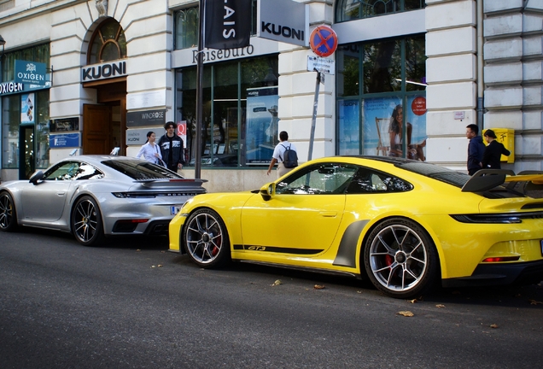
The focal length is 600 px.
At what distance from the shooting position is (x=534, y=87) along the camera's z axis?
11930 mm

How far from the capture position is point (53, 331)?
14.5 ft

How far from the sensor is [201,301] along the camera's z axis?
5.43 metres

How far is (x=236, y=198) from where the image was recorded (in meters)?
6.95

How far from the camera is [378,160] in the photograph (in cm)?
628

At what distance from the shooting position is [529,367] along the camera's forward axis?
368 centimetres

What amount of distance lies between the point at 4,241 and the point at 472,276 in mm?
7230

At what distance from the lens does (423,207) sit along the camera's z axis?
214 inches

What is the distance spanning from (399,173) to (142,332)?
2.91 metres

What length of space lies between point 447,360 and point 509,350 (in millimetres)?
535

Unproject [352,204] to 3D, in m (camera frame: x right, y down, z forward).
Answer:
(0.79, 0.20, 5.94)

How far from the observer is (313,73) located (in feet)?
50.7

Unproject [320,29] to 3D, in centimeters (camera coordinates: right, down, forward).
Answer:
(91, -287, 1117)

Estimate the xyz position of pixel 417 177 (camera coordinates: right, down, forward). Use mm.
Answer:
(1400, -70, 5809)

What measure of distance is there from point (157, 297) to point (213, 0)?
471 inches

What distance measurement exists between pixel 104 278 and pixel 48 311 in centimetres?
146

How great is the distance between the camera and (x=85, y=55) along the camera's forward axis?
22.3 metres

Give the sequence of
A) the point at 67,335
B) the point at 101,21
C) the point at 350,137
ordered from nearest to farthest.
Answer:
the point at 67,335 < the point at 350,137 < the point at 101,21

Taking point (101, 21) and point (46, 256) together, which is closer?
point (46, 256)

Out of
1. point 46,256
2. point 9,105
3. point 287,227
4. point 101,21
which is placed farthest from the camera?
point 9,105

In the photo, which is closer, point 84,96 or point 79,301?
point 79,301

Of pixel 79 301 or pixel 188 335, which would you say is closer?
pixel 188 335

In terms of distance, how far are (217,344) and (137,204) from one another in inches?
196
